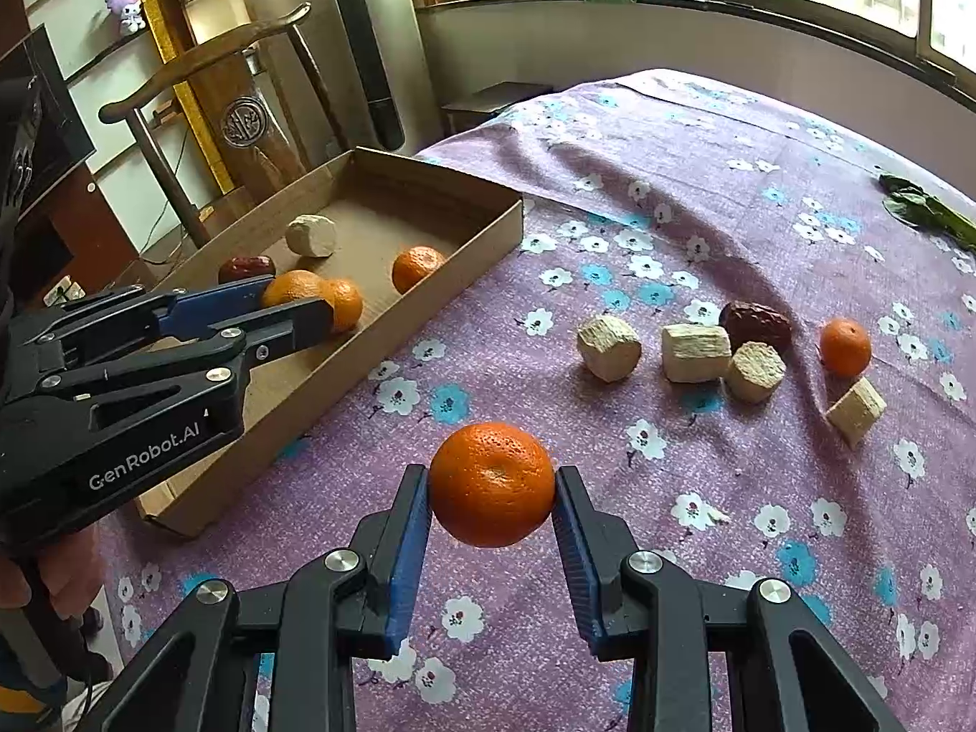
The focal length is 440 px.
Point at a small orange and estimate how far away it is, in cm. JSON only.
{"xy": [492, 474], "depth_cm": 10.5}
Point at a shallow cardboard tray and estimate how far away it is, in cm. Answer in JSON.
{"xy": [384, 203], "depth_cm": 36.0}
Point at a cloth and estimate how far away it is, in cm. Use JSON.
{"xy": [675, 196], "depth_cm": 28.6}
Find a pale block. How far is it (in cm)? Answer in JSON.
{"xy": [695, 351], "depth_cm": 19.7}
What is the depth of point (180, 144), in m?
1.422
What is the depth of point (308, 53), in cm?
66.6
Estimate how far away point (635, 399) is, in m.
0.209
